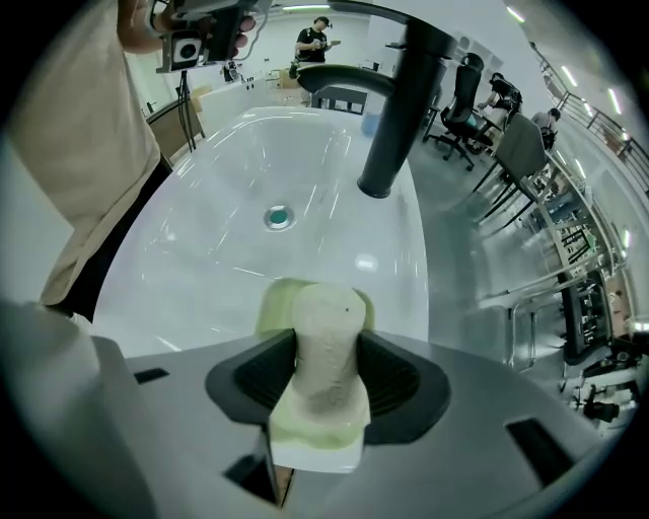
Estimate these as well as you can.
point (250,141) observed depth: 26 cm
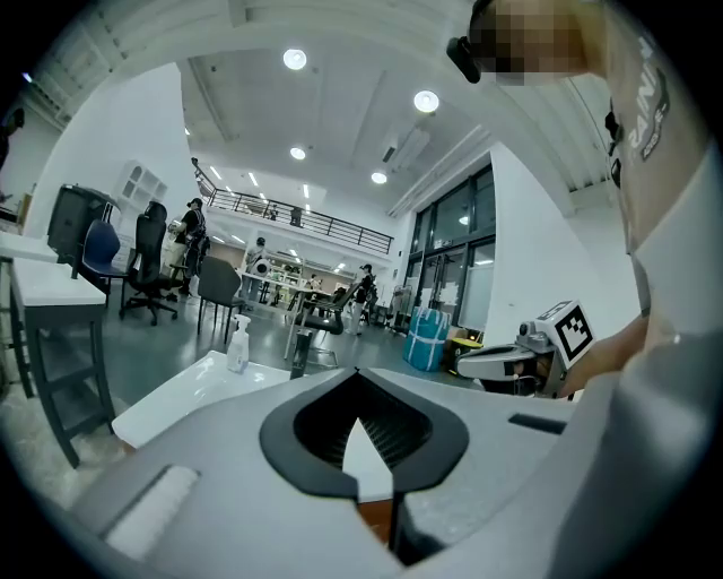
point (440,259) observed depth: 425 cm
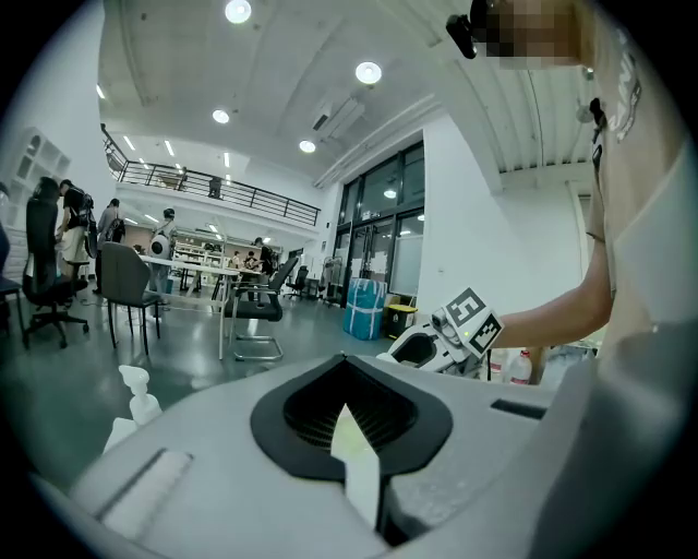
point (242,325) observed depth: 206 cm
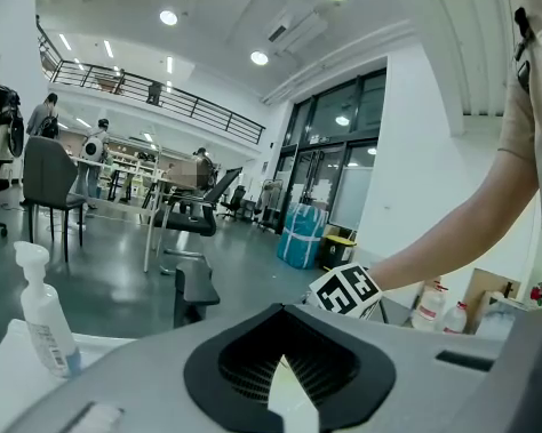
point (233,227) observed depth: 429 cm
